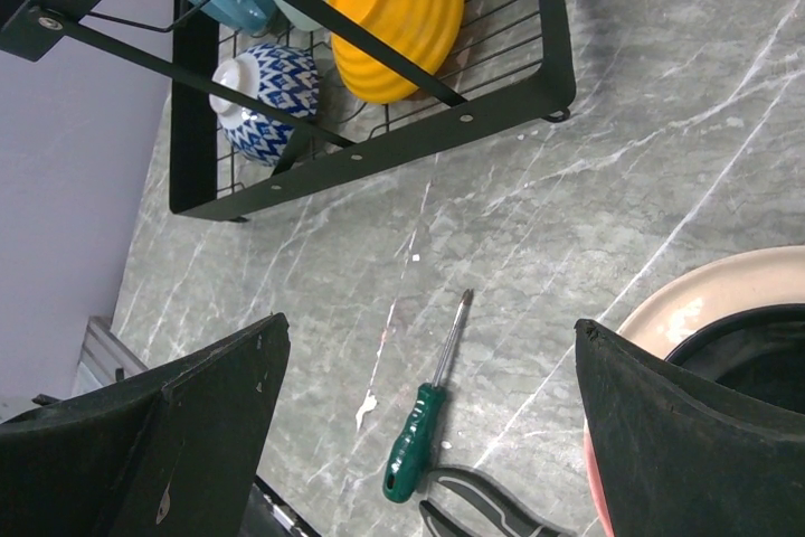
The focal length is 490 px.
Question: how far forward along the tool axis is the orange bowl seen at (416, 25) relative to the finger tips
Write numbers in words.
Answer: twenty-seven centimetres

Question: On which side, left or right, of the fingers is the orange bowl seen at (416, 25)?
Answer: left

